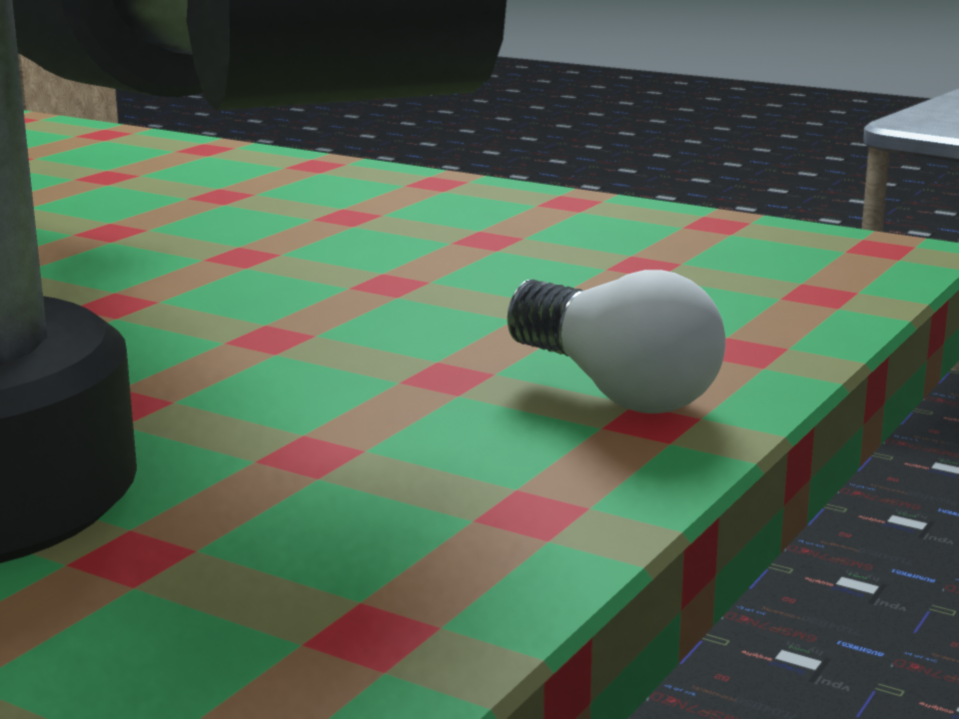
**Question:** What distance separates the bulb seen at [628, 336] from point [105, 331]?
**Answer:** My estimate is 11.5 cm.

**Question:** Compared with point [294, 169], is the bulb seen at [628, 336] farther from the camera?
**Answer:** no

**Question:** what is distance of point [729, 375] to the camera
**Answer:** Somewhere near 39.2 cm.

